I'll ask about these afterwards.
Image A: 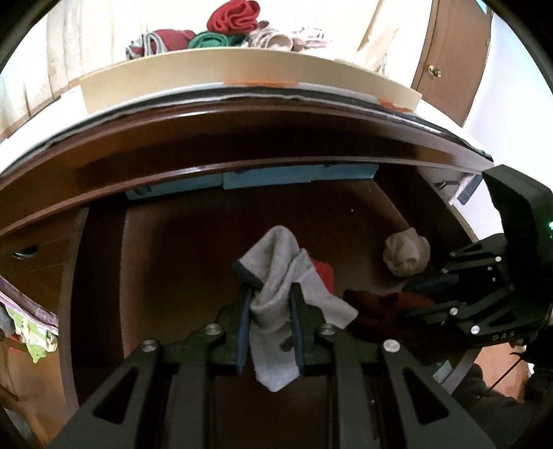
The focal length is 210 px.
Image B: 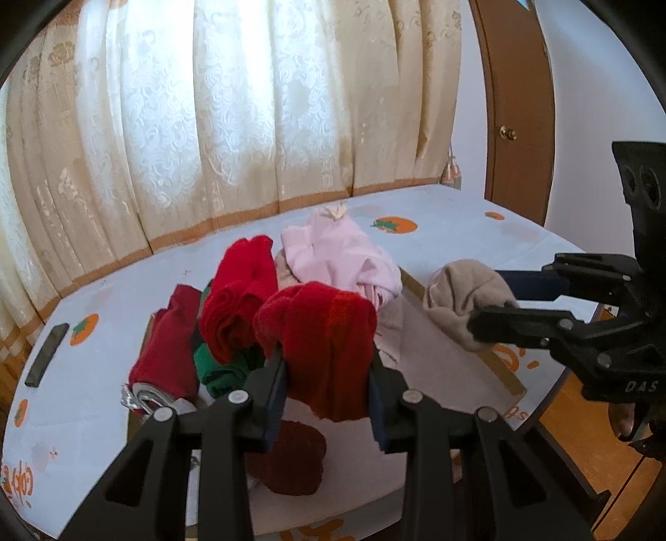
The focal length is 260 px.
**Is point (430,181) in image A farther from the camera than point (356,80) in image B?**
Nope.

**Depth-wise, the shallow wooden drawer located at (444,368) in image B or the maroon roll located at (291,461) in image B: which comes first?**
The maroon roll.

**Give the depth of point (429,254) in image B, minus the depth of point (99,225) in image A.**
8.3 in.

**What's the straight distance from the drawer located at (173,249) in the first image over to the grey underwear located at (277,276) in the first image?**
5.7 in.

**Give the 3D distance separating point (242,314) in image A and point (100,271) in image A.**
5.5 in.

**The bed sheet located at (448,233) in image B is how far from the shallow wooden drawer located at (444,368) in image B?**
11.2 in.

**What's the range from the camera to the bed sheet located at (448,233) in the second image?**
15.9 in.

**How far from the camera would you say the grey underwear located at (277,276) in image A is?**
4.4 in.

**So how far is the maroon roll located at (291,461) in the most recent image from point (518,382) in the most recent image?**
6.8 in.

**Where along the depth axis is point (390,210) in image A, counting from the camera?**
11.8 in.

